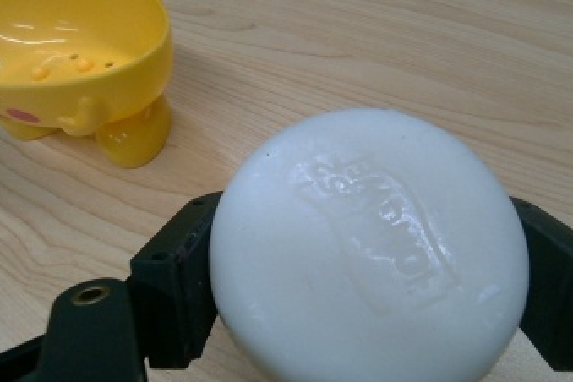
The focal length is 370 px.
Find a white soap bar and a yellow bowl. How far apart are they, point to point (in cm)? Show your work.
White soap bar: at (369, 251), depth ≈ 6.9 cm
Yellow bowl: at (71, 56), depth ≈ 18.0 cm
Difference across the image ≈ 15.6 cm
Depth difference = 18.0 − 6.9 = 11.1 cm
Straight-line distance = √(difference across the image² + depth difference²) = √(15.6² + 11.1²) = 19.1 cm
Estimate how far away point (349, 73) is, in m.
0.200
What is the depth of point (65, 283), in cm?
14.7
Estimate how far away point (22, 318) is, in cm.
14.0
